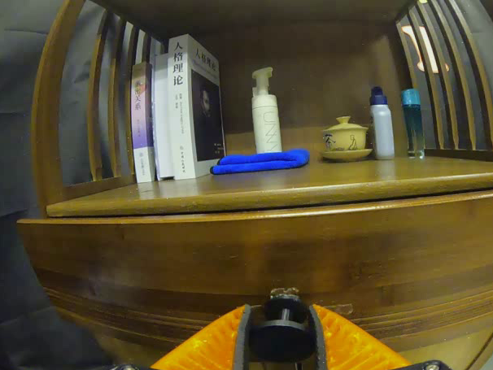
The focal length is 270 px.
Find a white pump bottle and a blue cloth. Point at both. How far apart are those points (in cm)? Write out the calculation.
White pump bottle: at (265, 102), depth ~ 40.5 cm
Blue cloth: at (272, 161), depth ~ 36.9 cm
Offset across the image ~ 12.0 cm
Depth offset = 40.5 - 36.9 = 3.6 cm
Total distance = sqrt(offset across the image**2 + depth offset**2) = sqrt(12.0**2 + 3.6**2) = 12.5 cm
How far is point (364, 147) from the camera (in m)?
0.403
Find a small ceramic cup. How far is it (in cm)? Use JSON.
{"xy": [341, 137], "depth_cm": 38.9}
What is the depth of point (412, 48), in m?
0.413
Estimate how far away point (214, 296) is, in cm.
15.9
